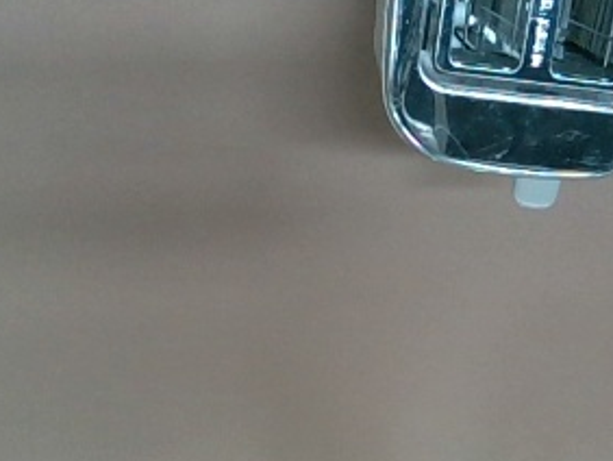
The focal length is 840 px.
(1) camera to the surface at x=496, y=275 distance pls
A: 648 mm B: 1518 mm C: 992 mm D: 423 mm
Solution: A
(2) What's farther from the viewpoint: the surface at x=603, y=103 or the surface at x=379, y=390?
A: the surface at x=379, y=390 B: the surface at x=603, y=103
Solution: A
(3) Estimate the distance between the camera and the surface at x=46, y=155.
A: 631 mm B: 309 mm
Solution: A
